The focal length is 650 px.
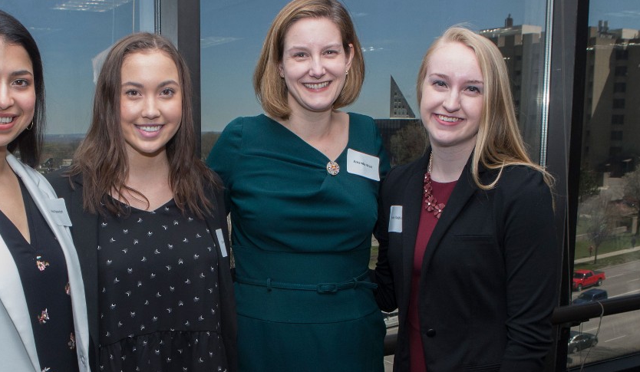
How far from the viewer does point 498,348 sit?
1.60 m

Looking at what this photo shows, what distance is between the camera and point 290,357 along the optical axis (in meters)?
1.73

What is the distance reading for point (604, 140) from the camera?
10.5ft

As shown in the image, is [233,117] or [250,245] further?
[233,117]

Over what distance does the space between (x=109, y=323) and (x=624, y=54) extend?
277 centimetres

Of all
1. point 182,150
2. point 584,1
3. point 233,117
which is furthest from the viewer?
point 584,1

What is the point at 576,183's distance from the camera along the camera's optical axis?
298cm

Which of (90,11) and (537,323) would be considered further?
(90,11)

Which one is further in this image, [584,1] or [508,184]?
[584,1]

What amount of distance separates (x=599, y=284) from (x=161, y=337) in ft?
8.03

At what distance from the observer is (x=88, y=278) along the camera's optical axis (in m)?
1.45

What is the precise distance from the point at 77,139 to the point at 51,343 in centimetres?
87

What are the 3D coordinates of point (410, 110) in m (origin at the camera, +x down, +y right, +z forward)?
(-0.32, 0.38, 2.74)

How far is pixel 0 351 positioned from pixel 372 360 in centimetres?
95

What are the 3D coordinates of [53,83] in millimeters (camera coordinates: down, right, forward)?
(-316, -820, 1977)

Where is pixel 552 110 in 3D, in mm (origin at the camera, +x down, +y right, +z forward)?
(-331, 1015, 2876)

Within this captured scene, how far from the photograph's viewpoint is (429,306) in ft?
5.36

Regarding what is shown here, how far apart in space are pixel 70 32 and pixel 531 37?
1962 millimetres

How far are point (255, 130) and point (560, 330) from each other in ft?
6.44

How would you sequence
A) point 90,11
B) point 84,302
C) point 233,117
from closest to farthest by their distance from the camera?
point 84,302
point 90,11
point 233,117

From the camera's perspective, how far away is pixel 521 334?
1.56 metres

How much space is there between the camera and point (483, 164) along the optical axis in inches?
63.3

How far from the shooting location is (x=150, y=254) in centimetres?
153
